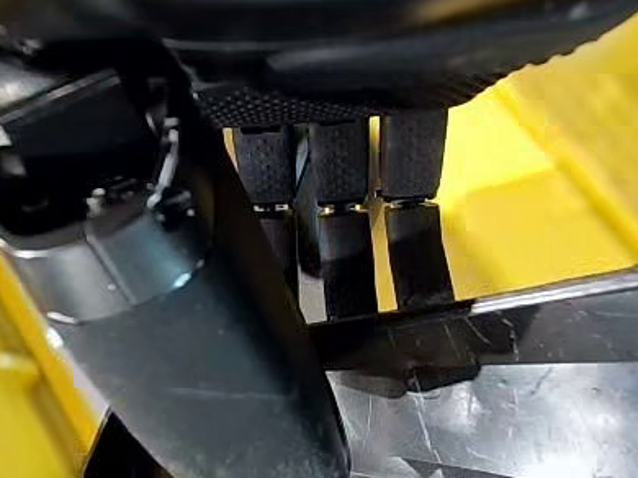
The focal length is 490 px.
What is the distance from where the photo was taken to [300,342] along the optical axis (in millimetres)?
72

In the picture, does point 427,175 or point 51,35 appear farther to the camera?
point 427,175

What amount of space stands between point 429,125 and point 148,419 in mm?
101

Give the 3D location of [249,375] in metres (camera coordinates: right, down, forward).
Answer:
(-0.009, 0.018, 0.064)

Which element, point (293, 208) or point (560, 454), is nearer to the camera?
point (560, 454)

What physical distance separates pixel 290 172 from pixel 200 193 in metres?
0.088

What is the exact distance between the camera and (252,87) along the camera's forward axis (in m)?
0.065

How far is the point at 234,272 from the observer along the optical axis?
5.9 cm

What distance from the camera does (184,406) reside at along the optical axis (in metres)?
0.063

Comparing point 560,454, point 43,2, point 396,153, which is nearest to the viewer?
point 43,2

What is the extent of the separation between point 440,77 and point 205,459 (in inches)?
2.44

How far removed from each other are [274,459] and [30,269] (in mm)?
45

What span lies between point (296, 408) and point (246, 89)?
0.150 feet

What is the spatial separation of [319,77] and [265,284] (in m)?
0.027

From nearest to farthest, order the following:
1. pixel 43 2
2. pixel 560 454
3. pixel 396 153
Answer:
pixel 43 2 → pixel 560 454 → pixel 396 153

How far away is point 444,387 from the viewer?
0.307ft

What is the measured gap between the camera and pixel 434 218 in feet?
0.461

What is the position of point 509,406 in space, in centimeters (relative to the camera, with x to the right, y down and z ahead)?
(3.5, 3.1, 9.0)

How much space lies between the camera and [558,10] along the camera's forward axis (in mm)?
55

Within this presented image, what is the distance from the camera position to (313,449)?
76mm

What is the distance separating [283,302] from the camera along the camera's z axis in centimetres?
7.0

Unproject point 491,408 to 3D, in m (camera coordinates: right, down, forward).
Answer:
(0.032, 0.031, 0.091)

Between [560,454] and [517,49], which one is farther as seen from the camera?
[560,454]
